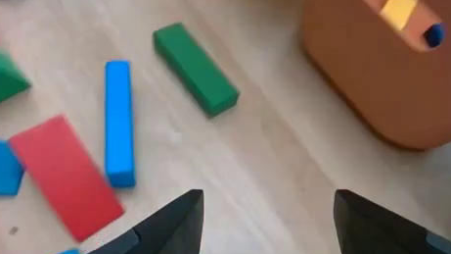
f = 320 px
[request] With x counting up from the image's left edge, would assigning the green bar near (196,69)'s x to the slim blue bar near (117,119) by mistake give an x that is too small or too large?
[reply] too large
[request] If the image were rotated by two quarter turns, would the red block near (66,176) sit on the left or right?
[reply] right
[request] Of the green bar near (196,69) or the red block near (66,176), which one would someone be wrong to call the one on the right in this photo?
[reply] the red block
